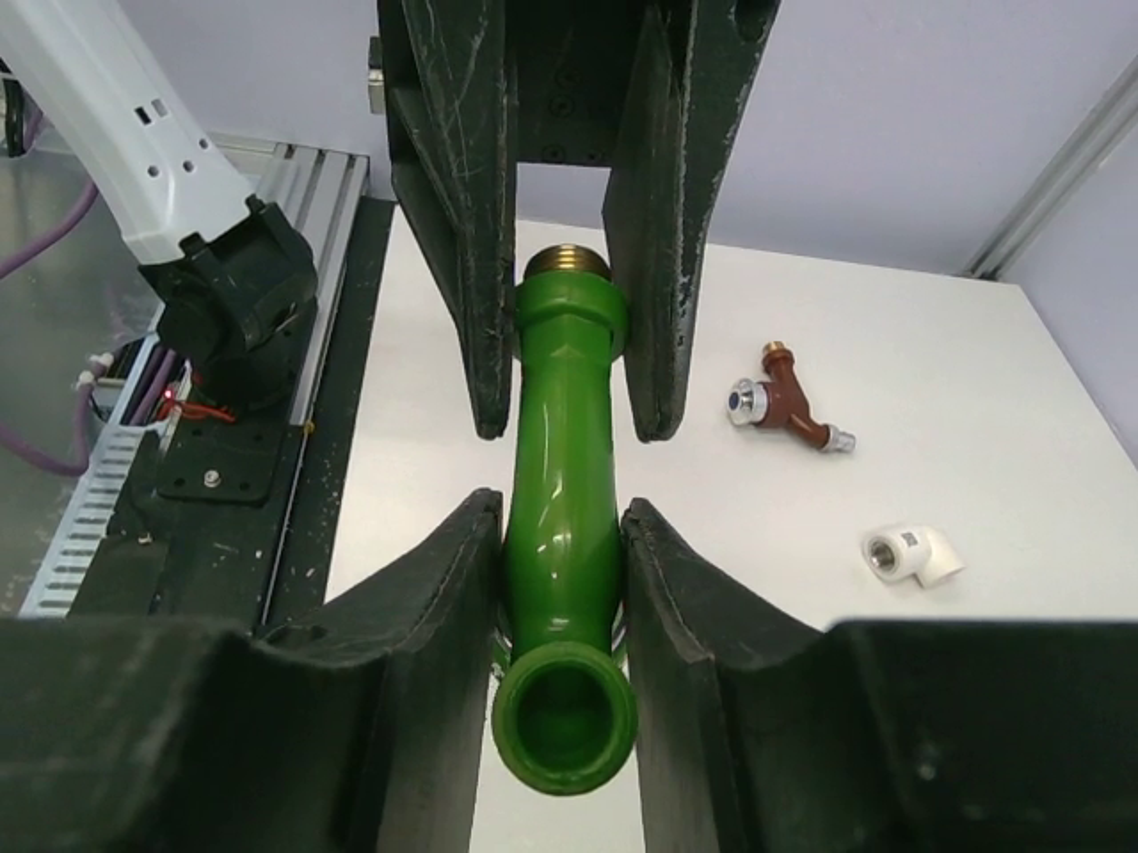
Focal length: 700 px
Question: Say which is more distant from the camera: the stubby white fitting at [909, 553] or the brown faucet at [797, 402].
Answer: brown faucet

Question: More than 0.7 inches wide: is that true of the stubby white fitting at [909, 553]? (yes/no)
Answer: yes

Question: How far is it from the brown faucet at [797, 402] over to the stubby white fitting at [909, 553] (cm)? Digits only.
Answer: 14.4

